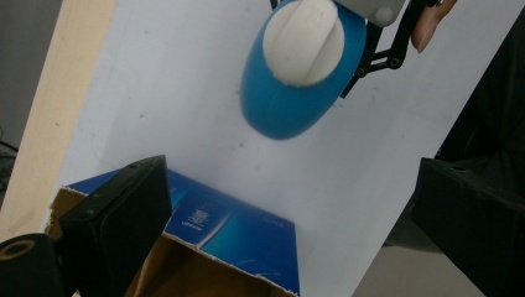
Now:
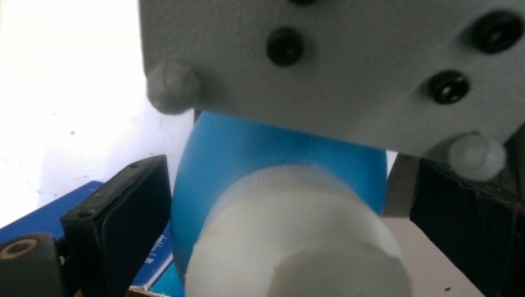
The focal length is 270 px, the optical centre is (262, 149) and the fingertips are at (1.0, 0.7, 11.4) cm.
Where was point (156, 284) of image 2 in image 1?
[205, 246]
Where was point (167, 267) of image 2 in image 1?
[217, 233]
